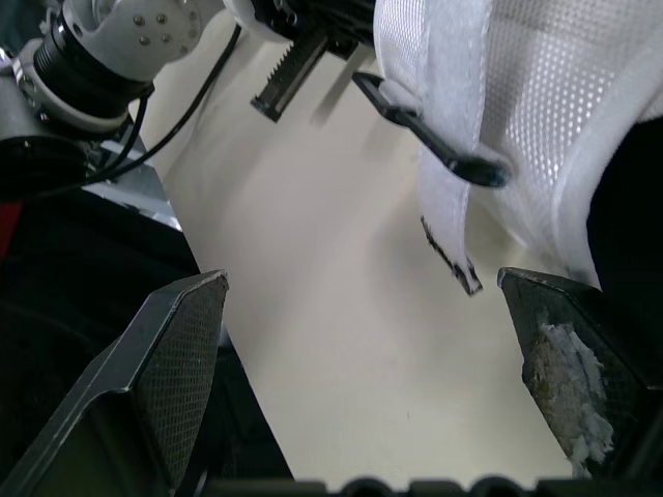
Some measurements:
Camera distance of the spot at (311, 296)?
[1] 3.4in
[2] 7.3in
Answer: 2
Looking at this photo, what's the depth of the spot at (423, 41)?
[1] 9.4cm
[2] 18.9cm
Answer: 1
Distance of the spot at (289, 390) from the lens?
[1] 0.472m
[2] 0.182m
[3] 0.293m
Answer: 2
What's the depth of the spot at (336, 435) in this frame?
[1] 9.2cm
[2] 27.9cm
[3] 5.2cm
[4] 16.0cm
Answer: 4
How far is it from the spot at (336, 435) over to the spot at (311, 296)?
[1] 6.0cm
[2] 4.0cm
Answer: 1
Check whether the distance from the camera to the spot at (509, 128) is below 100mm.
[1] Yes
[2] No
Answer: 1
